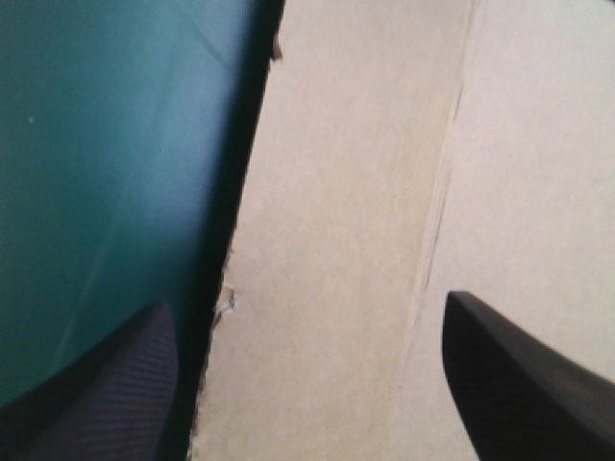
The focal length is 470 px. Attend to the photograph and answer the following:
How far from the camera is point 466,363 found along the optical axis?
0.345ft

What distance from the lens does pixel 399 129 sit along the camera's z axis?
0.215m

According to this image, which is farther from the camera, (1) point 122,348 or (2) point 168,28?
(2) point 168,28

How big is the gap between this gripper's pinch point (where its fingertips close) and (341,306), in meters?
0.092

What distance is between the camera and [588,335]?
0.878ft

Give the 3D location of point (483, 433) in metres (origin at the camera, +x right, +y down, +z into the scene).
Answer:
(0.037, 0.046, 0.098)

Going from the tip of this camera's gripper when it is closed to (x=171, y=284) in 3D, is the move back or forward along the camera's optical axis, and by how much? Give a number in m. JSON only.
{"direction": "forward", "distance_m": 0.058}

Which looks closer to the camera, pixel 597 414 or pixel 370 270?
pixel 597 414

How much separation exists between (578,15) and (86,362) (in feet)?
0.894

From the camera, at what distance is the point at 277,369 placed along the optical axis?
192mm

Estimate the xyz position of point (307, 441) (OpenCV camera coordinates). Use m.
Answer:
(0.002, 0.101, 0.207)

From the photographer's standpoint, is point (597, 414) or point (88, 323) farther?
point (88, 323)

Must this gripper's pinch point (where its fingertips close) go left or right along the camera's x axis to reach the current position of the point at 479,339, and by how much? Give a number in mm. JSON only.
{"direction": "right", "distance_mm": 34}

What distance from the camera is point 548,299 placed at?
0.255m

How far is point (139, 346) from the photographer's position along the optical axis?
0.315ft

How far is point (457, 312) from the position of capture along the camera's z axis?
0.108 metres

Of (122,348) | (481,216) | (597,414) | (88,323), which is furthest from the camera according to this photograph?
(481,216)

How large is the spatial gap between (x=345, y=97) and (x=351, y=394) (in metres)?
0.132

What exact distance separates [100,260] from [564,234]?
22.8 cm

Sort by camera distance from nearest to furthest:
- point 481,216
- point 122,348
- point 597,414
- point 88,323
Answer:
1. point 597,414
2. point 122,348
3. point 88,323
4. point 481,216

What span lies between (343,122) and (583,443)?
155mm

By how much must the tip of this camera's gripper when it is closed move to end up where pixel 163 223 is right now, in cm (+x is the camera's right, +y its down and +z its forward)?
(-5.3, -2.5, 5.5)

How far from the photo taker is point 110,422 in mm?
84

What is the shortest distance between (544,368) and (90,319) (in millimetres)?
143

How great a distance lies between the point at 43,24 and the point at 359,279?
15.4 cm

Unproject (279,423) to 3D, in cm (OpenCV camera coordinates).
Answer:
(-1.0, 8.8, 19.5)

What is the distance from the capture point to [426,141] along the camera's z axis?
0.221 meters
